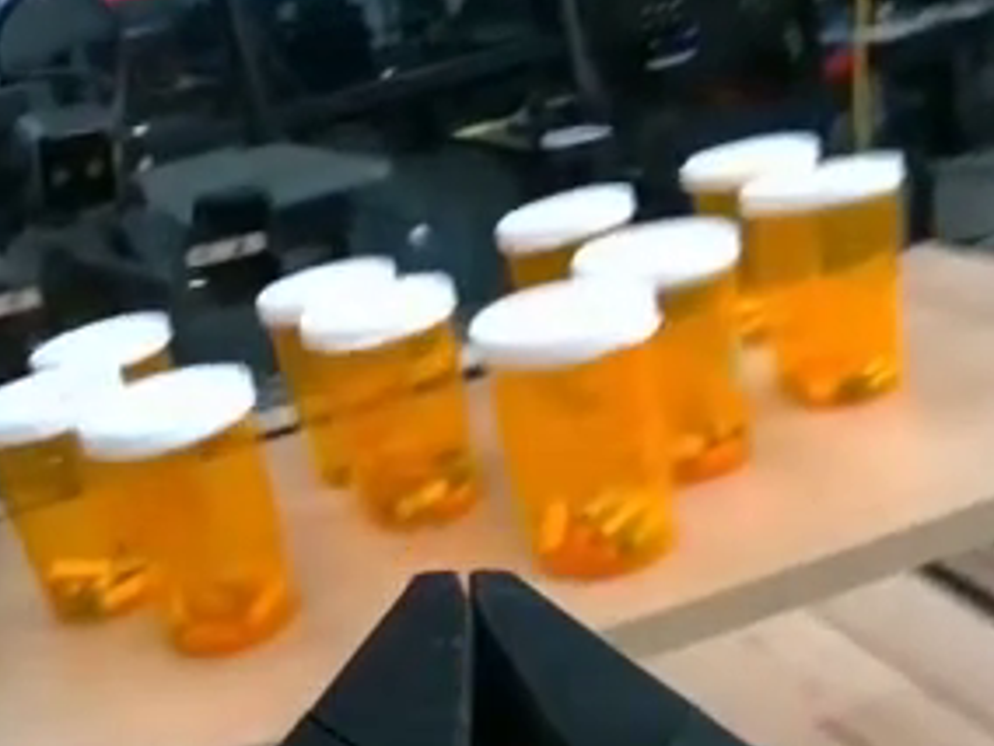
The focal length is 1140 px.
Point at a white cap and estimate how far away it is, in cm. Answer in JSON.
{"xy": [554, 327], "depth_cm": 27.4}
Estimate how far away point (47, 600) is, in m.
0.35
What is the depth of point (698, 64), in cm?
245.9
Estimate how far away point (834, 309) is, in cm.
33.9
